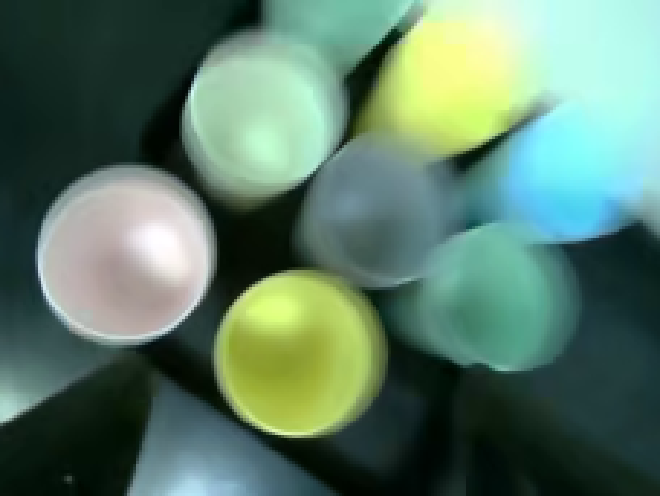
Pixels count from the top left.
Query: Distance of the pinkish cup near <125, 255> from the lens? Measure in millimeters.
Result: About 211 millimeters
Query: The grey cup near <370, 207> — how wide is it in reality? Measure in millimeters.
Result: About 79 millimeters
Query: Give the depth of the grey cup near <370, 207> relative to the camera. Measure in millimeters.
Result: About 242 millimeters
